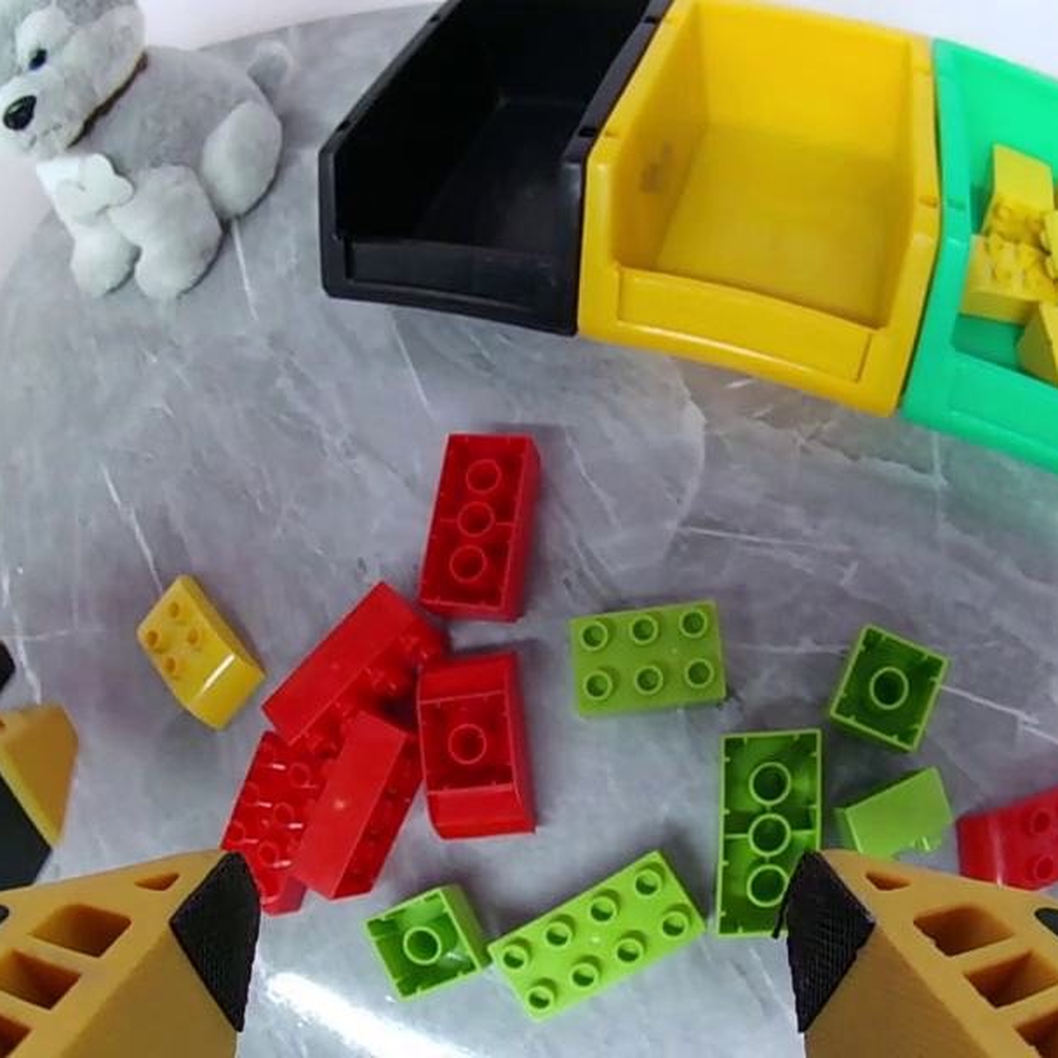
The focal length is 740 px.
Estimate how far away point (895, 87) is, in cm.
25.2
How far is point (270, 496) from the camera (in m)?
0.308
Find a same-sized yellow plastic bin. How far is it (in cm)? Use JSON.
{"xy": [764, 200], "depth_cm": 29.9}
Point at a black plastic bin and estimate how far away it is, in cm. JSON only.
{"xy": [455, 167], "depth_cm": 34.8}
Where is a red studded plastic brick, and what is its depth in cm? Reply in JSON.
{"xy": [488, 482], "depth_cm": 26.6}
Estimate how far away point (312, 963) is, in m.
0.232
